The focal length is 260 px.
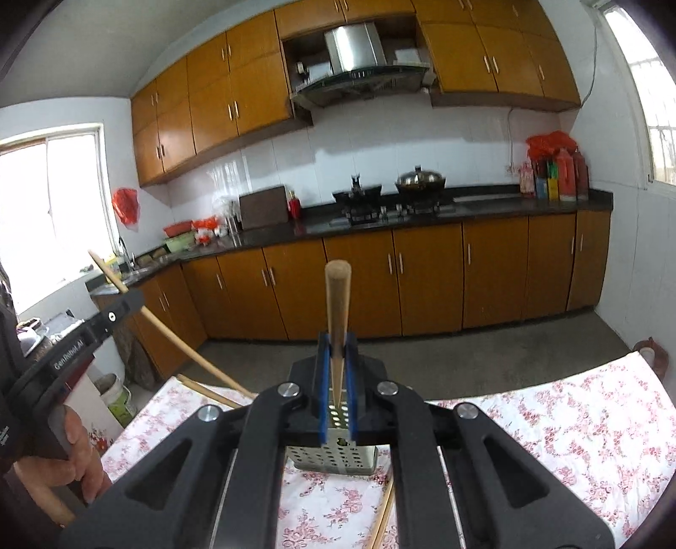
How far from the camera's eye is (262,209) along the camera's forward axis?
1.961 meters

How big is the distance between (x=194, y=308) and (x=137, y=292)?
6.299ft

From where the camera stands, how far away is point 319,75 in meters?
1.521

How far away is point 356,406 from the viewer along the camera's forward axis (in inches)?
2.92

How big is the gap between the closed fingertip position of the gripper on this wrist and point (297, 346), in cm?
171.3

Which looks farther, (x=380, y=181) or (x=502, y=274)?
(x=380, y=181)

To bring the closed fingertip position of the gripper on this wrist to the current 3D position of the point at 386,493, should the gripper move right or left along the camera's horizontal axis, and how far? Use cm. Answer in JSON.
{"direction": "right", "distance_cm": 6.8}

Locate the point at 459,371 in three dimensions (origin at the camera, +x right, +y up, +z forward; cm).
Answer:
(66.0, -51.5, 121.7)

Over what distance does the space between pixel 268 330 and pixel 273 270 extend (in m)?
0.468

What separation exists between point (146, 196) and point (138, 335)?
1.392 metres

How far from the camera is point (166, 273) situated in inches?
62.05

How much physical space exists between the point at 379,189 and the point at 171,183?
2.086 meters

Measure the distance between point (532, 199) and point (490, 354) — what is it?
1056mm

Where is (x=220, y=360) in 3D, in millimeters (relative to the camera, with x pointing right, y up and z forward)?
(-858, -624, 1702)

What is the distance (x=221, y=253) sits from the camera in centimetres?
158.9

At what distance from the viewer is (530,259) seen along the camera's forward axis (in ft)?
3.901

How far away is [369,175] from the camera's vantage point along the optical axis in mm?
1762

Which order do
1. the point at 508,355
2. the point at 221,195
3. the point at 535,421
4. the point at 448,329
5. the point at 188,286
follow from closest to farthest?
1. the point at 535,421
2. the point at 508,355
3. the point at 448,329
4. the point at 188,286
5. the point at 221,195

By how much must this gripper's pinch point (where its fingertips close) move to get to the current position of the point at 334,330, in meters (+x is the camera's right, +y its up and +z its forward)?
(-0.002, 0.015, -0.027)

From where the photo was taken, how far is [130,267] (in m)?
1.629

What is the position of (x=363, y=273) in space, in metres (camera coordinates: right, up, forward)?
(0.148, 0.010, 1.447)

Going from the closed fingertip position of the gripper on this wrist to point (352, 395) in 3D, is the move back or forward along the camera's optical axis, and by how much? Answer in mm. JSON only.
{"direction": "back", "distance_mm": 51}

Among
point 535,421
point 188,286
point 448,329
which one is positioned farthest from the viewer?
point 188,286

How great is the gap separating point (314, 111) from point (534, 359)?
219.8cm

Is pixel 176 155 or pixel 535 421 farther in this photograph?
pixel 176 155

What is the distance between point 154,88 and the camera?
54.76 inches

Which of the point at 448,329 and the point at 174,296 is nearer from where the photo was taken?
the point at 448,329
